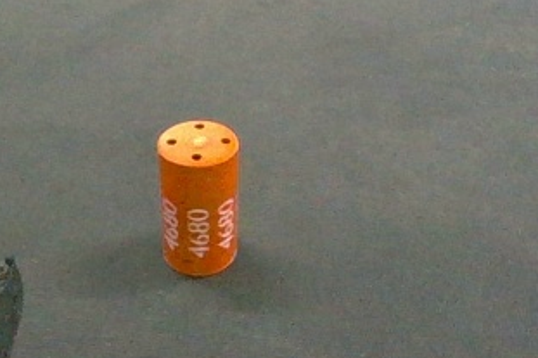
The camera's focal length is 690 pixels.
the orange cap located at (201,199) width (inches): 1.7
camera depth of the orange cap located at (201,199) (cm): 37.3
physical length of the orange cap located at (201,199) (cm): 9.2
